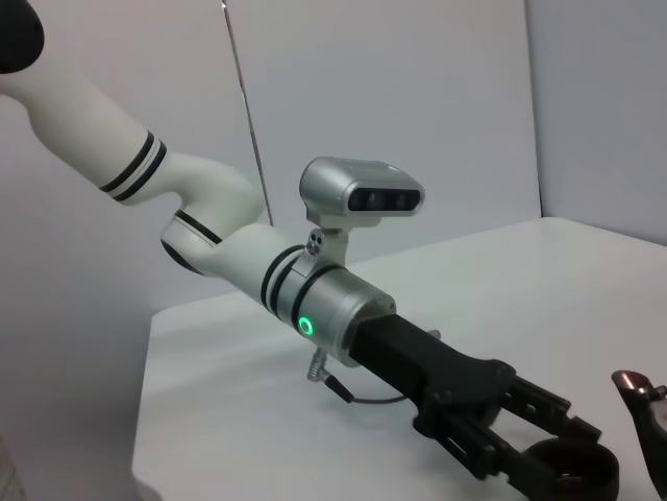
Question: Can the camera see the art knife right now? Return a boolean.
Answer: False

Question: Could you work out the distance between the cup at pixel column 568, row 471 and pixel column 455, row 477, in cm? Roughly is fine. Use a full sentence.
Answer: A string stretched from the cup at pixel column 568, row 471 to pixel column 455, row 477 would measure 7 centimeters.

